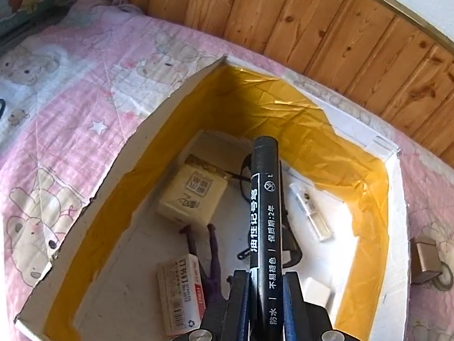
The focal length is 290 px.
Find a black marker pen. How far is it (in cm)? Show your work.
Pixel: (265, 250)
Edges: (250, 283), (282, 283)
Span in the image = 282 - 250 = 32 px
Actual span: about 1.3 cm
Depth = focal length * actual span / span in the image = 290 * 1.3 / 32 = 11.8 cm
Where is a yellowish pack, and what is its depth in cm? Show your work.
Pixel: (191, 188)
Edges: (169, 182), (217, 205)
Span in the image = sqrt((217 - 169)^2 + (205 - 182)^2) = 53 px
Actual span: about 5.4 cm
Depth = focal length * actual span / span in the image = 290 * 5.4 / 53 = 29.5 cm
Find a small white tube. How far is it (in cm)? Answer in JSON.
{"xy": [311, 212], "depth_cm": 34.5}
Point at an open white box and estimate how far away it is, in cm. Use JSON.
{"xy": [397, 250], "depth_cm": 22.3}
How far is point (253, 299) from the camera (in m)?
0.111
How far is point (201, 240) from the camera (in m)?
0.278
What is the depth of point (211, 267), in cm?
26.5
